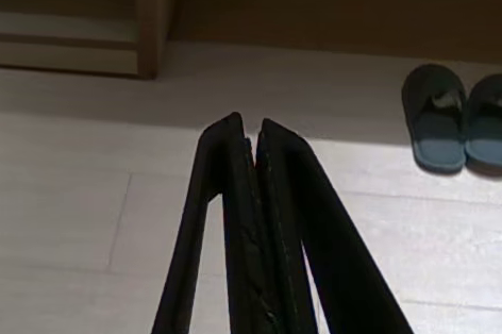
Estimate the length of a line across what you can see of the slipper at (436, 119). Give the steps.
Actual size ≈ 9.6 cm
Endpoints: (405, 119), (463, 119)
Apparent size = 463 - 405 = 58 px
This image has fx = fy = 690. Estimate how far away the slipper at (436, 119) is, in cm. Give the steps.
Distance = focal length × actual size / apparent size = 690 × 9.6 / 58 = 114.2 cm
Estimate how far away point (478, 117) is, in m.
1.152
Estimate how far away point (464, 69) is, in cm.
129.5
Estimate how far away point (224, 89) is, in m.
1.231
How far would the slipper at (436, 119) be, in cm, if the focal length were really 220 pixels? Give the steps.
Distance = focal length × actual size / apparent size = 220 × 9.6 / 58 = 36.4 cm
